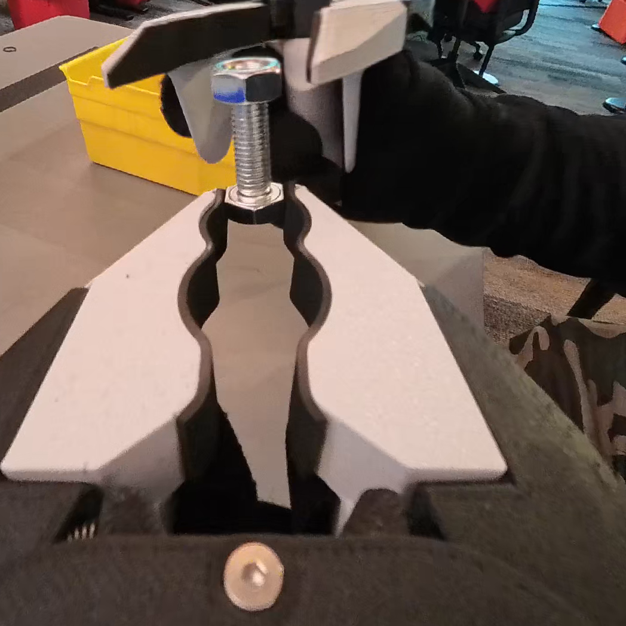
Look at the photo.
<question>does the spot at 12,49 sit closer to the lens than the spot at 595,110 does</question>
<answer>Yes</answer>
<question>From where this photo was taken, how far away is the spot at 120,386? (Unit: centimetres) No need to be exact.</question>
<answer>7</answer>
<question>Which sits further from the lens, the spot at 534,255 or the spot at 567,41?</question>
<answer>spot at 567,41</answer>
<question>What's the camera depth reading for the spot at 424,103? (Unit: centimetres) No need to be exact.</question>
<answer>26</answer>
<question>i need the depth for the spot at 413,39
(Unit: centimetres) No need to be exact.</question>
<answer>290</answer>
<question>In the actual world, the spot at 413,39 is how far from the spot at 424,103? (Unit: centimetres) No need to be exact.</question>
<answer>315</answer>
